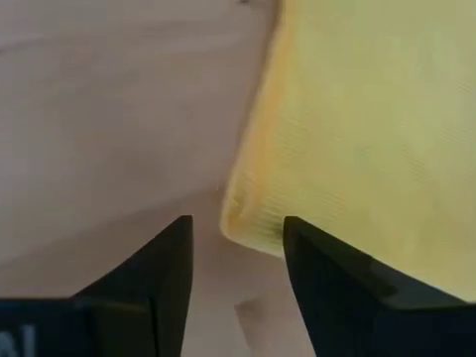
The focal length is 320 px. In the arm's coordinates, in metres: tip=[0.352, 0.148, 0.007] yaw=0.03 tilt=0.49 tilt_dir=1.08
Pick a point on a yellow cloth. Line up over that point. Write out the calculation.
Yellow cloth: at (379, 153)
Spot straight below the gripper: (216, 229)
Gap right in the image ≈ 0.074 m
Gap up in the image ≈ 0.032 m
Image right, in the arm's axes = (cos(yaw), sin(yaw)) = (cos(0.03), sin(0.03)) = (1.000, 0.030)
Image up, in the arm's axes = (-sin(yaw), cos(yaw)) = (-0.030, 1.000)
Move = gap right · image right + gap up · image up = 0.074 · (1.000, 0.030) + 0.032 · (-0.030, 1.000) = (0.073, 0.034) m
Goal = tip + move = (0.352, 0.148) + (0.073, 0.034) = (0.425, 0.182) m
Distance to move = √(0.073² + 0.034²) = 0.081 m
Lined up already (within 0.02 m)? 0.081 ≥ 0.02, so no
